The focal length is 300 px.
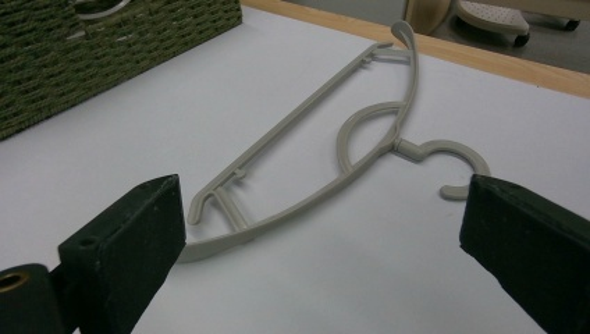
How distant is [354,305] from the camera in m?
0.19

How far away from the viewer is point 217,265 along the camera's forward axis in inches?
8.62

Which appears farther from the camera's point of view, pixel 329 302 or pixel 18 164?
pixel 18 164

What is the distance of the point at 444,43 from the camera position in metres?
0.43

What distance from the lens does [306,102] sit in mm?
336

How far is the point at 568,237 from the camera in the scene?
6.2cm

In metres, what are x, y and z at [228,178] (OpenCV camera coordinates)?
(-0.059, 0.011, 0.270)

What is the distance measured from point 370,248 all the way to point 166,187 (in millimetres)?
173

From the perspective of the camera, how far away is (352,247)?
221 mm

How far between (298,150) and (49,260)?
0.22 meters

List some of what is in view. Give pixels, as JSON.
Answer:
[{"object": "loose hanger", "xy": [334, 146]}]

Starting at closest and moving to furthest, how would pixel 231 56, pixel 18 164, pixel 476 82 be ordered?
pixel 18 164
pixel 476 82
pixel 231 56

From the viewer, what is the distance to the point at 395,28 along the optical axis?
41.7 cm

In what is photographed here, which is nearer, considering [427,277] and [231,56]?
[427,277]

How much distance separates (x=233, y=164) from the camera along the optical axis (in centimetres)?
27.7

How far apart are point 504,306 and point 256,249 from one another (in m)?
0.17

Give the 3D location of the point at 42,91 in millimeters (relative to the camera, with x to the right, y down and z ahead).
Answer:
(-283, -85, 337)

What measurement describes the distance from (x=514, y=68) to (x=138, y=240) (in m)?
0.47
